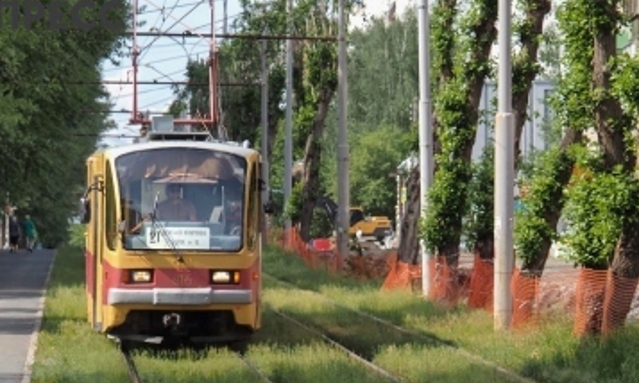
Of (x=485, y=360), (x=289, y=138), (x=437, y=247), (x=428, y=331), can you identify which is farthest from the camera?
(x=289, y=138)

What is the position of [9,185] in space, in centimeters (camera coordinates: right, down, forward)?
(-831, -17, 5250)

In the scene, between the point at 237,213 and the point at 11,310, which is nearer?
the point at 237,213

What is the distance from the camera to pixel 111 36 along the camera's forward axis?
53248mm

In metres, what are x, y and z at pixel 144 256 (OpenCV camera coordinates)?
(-2.32, 0.86, 25.81)

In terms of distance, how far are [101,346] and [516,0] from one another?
1272cm

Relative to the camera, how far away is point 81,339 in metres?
28.7

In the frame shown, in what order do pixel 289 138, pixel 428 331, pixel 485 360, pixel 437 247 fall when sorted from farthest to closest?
pixel 289 138 → pixel 437 247 → pixel 428 331 → pixel 485 360

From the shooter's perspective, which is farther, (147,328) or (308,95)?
(308,95)

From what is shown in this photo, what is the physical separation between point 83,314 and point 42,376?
1308 cm

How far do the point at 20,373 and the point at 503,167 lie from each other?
8550 mm

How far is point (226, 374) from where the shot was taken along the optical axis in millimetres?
22238

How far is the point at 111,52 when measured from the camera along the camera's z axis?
56908mm

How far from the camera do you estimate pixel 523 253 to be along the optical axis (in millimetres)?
33247

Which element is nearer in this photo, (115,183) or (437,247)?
(115,183)

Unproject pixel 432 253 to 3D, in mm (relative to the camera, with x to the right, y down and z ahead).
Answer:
(2215, 1212, 38265)

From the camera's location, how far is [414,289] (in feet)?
131

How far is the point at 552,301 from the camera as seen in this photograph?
96.9 feet

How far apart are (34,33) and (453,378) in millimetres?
21468

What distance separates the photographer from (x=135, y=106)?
42314 millimetres

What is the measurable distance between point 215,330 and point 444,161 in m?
13.9

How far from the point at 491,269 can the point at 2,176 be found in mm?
20044

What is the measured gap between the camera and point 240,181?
26.2m
